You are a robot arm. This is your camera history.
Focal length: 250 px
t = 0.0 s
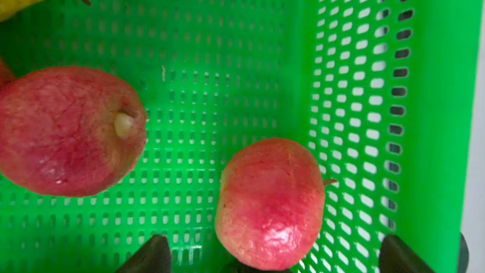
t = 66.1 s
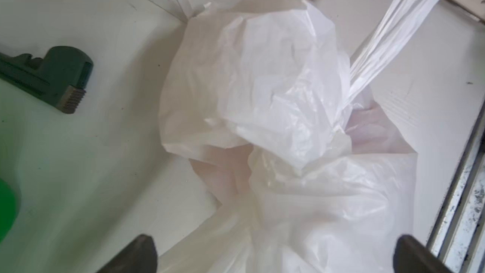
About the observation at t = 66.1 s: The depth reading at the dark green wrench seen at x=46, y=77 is 10.1 inches.
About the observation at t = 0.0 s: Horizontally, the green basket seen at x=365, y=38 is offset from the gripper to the right.
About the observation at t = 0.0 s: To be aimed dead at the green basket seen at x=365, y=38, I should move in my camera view up.
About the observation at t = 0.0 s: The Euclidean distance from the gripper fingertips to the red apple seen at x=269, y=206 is 0.9 inches.
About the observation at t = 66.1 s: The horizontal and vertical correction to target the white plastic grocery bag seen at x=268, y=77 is 0.1 inches left and 1.8 inches up.
